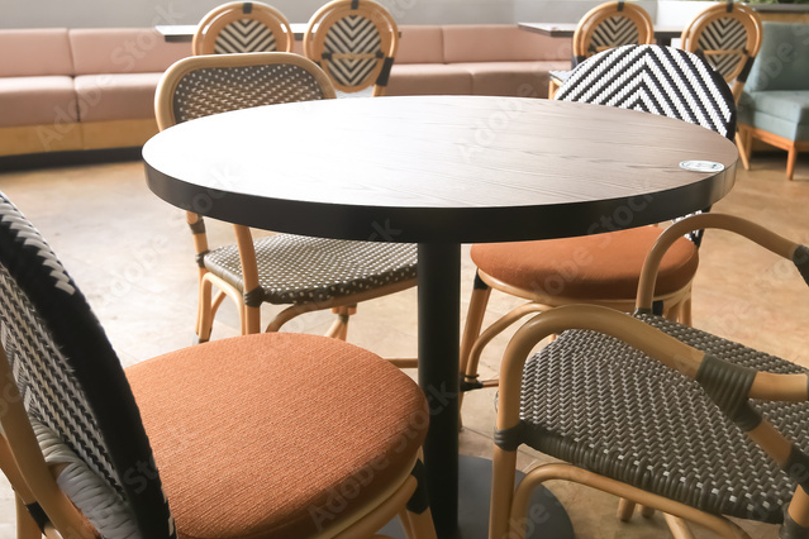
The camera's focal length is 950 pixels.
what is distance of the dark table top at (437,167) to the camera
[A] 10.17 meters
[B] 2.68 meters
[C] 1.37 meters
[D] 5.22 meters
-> [C]
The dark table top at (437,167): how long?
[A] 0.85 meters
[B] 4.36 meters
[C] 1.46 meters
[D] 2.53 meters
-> [A]
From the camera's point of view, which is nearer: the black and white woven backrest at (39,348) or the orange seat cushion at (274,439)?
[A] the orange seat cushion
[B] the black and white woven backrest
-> [B]
